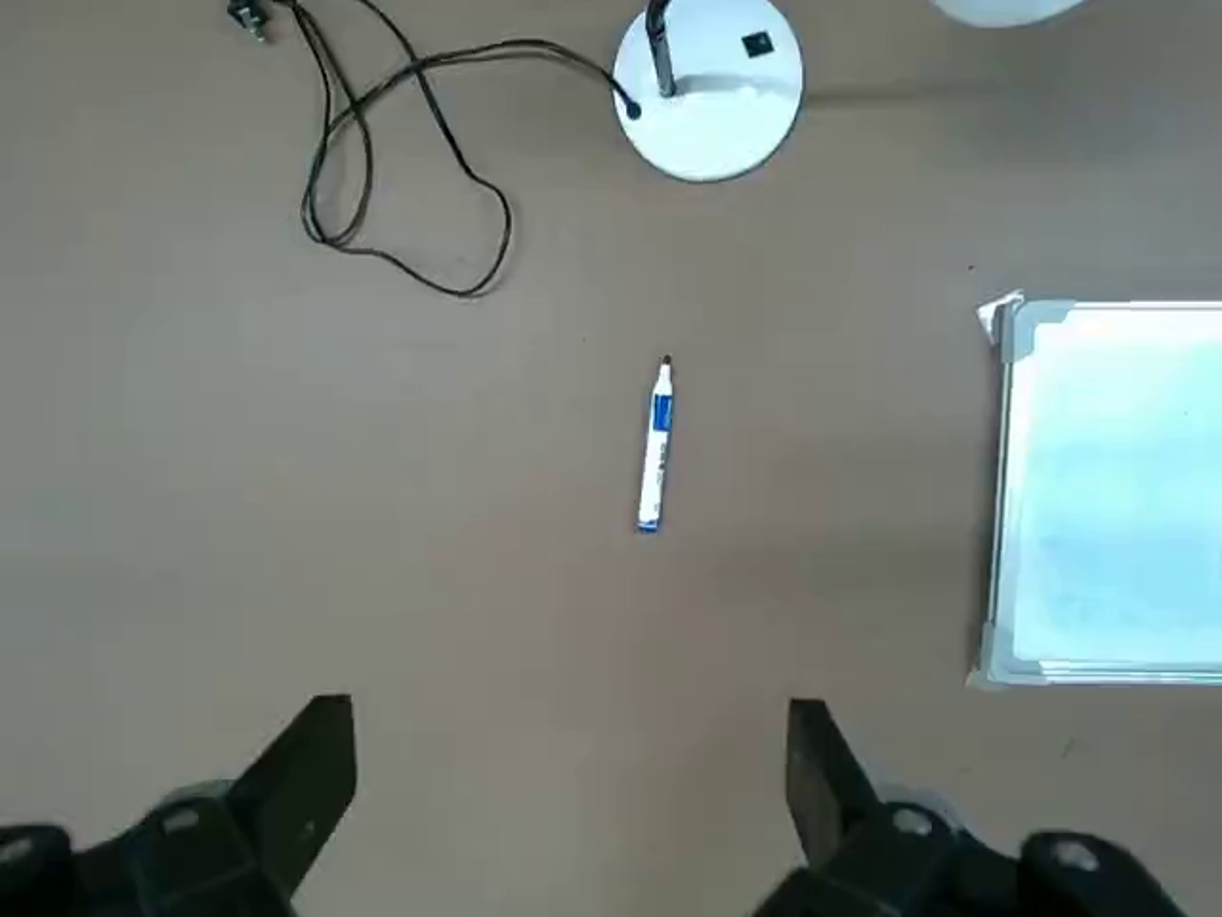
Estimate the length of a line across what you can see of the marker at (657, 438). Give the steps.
Real size ~ 13.7 cm
Endpoints: (647, 531), (667, 356)
Size in pixels = sqrt((667 - 647)**2 + (531 - 356)**2) = 176 px
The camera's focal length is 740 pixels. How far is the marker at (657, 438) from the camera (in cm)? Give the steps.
Distance from the camera = focal length * real size / size in pixels = 740 * 13.7 / 176 = 57.6 cm
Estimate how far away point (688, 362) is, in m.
0.577
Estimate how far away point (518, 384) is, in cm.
58.6
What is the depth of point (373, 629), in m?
0.611
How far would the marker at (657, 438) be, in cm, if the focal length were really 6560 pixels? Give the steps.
Distance from the camera = focal length * real size / size in pixels = 6560 * 13.7 / 176 = 510.6 cm
